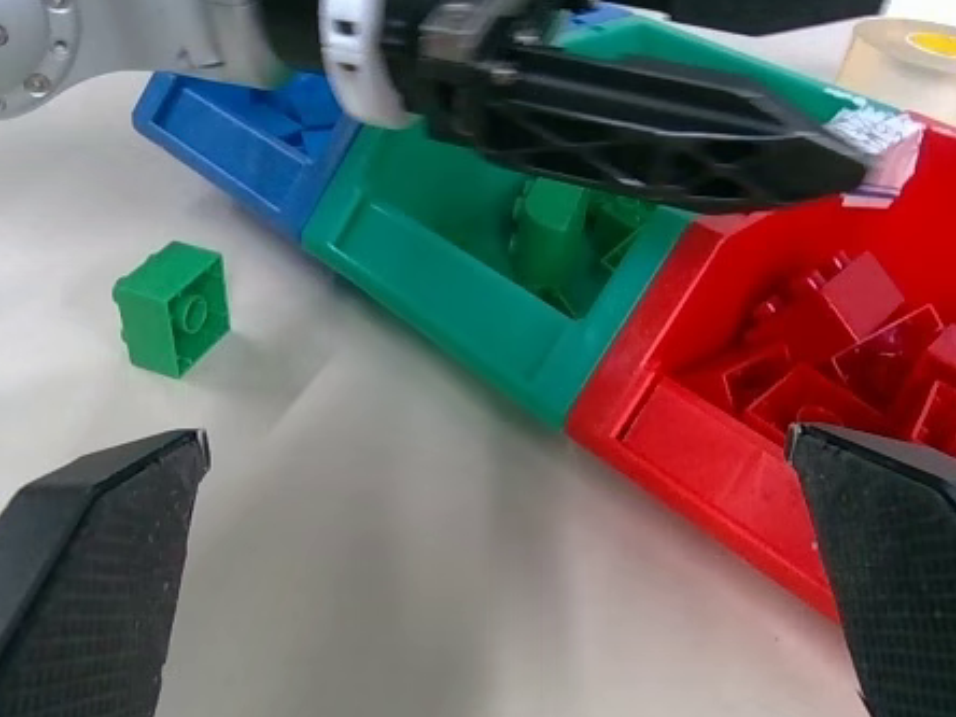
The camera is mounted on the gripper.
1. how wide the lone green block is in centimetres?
3.7
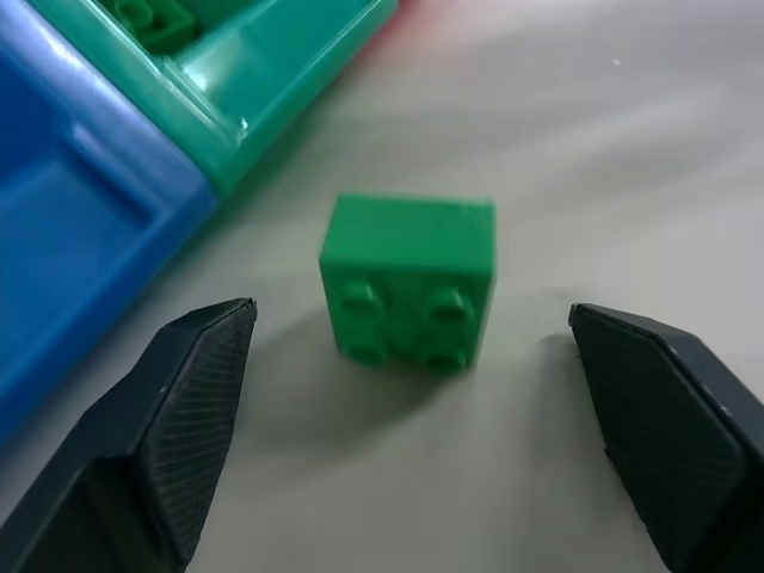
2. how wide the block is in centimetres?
3.3
